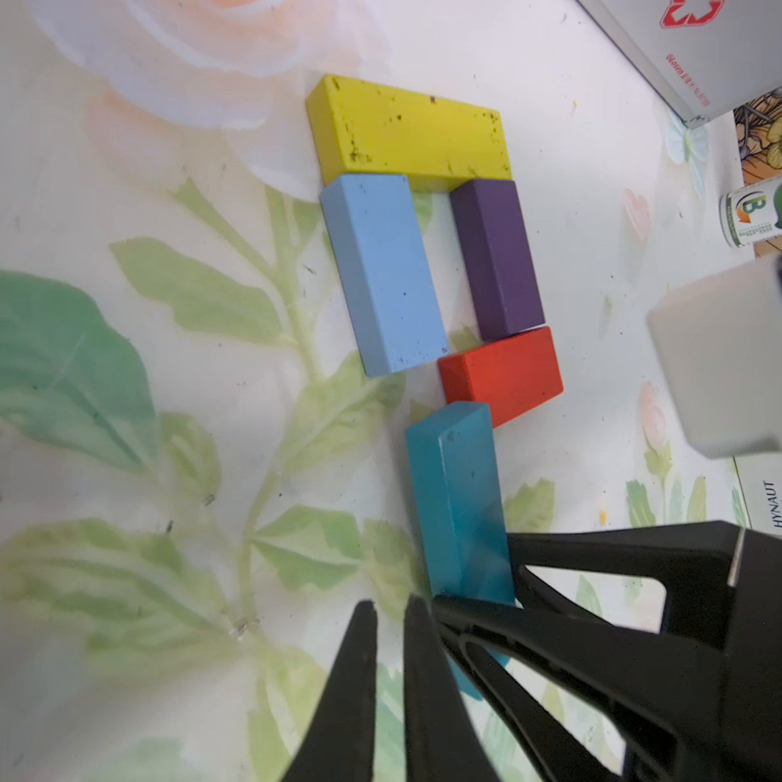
[request] How far do the fingertips need to slide left or right to match up with the red block near column 506, row 373?
[reply] right by 4.5 cm
[request] Determine the left-right offset of the light blue block near column 367, row 202 from the fingertips.
[reply] left by 0.9 cm
[request] Is the yellow block near column 380, row 128 inside 9 cm of the manipulator's finger tips? Return a boolean.
[reply] false
[request] Is the purple block near column 484, row 202 at a distance of less than 7 cm from the tips of the gripper fingers? Return a boolean.
[reply] false
[request] Given the gripper's current pointing direction, how far ahead of the fingertips is the light blue block near column 367, row 202?
[reply] roughly 8.9 cm
